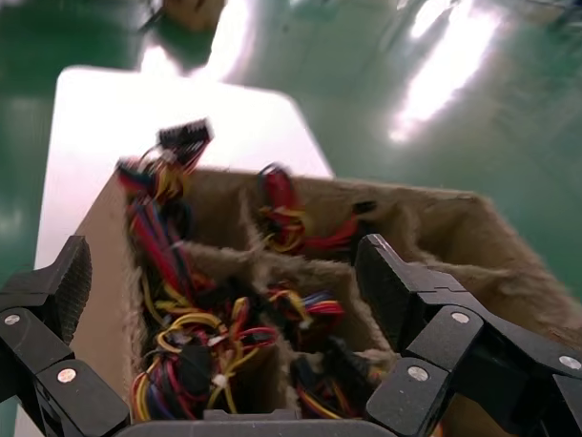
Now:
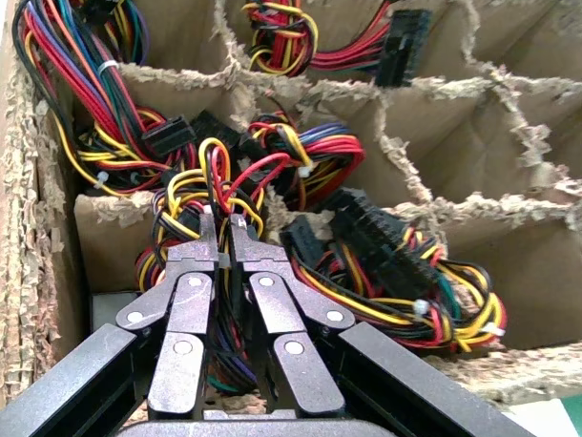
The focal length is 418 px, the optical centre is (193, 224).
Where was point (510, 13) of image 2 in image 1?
[435, 218]
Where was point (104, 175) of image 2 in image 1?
[169, 317]
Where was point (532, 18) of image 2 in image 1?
[453, 221]
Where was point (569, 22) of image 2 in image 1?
[475, 226]
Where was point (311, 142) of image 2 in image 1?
[309, 305]
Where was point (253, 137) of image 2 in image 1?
[269, 300]
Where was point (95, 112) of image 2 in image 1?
[168, 276]
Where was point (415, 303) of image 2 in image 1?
hidden
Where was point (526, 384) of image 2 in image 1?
out of view
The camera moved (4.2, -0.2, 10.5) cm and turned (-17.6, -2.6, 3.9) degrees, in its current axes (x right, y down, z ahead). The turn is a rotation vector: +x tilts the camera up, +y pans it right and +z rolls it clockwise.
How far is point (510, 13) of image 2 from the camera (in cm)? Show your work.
In image 1: (435, 218)
Lens distortion: small
Corrected for the turn = (435, 218) rotated by (17.6, 2.6, -3.9) degrees = (471, 63)
Disparity in y = 63 − 13 = 50 px
Pixels from centre = 63 − 224 = -161 px
Depth = (focal length × move down − pixels from centre × move ahead) / disparity = (418 × (-0.2) − (-161) × 10.5) / 50 = (-83.6 − (-1690.5)) / 50 = 1606.9 / 50 = 32.1 cm
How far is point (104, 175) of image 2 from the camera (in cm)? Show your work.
In image 1: (169, 317)
Lens distortion: small
Corrected for the turn = (169, 317) rotated by (17.6, 2.6, -3.9) degrees = (190, 188)
Disparity in x = 190 − 104 = 86 px
Pixels from centre = 190 − 193 = -3 px
Depth = (focal length × move right − pixels from centre × move ahead) / disparity = (418 × 4.2 − (-3) × 10.5) / 86 = (1755.6 − (-31.5)) / 86 = 1787.1 / 86 = 20.8 cm
